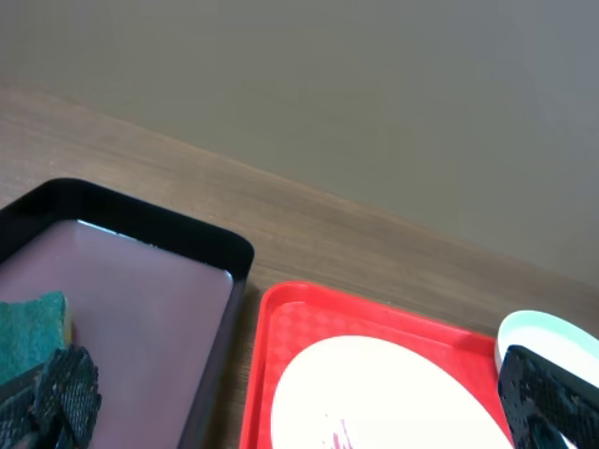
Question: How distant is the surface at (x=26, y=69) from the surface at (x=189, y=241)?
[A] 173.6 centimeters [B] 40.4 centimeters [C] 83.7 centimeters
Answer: [B] 40.4 centimeters

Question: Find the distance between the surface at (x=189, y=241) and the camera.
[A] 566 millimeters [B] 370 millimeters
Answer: [B] 370 millimeters

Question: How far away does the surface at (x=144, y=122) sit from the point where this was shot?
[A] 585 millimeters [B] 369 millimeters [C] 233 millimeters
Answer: [A] 585 millimeters

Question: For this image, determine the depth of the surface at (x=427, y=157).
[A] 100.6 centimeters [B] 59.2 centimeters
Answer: [B] 59.2 centimeters

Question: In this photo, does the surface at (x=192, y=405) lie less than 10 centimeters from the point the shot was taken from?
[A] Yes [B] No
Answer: [B] No

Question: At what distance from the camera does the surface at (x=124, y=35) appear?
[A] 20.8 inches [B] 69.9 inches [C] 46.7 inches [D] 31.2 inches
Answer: [A] 20.8 inches

